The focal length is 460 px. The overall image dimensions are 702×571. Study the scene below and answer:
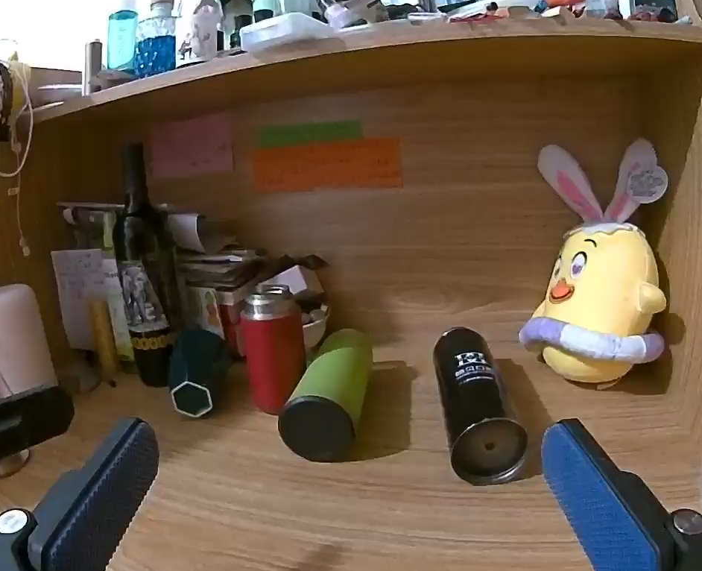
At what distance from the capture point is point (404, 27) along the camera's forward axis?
0.329 metres

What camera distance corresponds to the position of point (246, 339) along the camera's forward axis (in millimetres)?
445

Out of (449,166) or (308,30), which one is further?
(449,166)

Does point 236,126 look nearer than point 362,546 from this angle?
No

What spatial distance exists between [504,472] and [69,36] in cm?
97.4

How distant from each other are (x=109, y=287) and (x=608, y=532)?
59.2 centimetres

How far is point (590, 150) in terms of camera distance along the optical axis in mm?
501

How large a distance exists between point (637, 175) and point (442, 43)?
27.9 cm

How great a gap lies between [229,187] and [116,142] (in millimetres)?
227

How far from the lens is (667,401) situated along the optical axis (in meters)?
0.392

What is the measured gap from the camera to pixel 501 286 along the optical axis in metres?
0.582

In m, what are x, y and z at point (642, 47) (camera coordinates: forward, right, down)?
(0.302, 0.254, -0.209)

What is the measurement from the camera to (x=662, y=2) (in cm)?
30.0

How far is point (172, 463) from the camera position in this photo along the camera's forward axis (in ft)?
1.222

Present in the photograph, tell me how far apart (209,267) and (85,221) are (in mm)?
197

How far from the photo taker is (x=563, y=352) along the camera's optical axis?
43.2 centimetres

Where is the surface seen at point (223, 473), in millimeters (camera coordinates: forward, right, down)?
(362, -109, 161)

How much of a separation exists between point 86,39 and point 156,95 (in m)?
0.448

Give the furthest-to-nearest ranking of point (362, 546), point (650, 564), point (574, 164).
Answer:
point (574, 164), point (362, 546), point (650, 564)

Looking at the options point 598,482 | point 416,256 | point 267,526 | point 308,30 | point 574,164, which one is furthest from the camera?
point 416,256

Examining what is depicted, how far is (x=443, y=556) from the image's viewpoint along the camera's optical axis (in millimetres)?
260

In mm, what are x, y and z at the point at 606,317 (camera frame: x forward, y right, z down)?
(398, 249, 30)

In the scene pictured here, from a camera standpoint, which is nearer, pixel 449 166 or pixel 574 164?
pixel 574 164
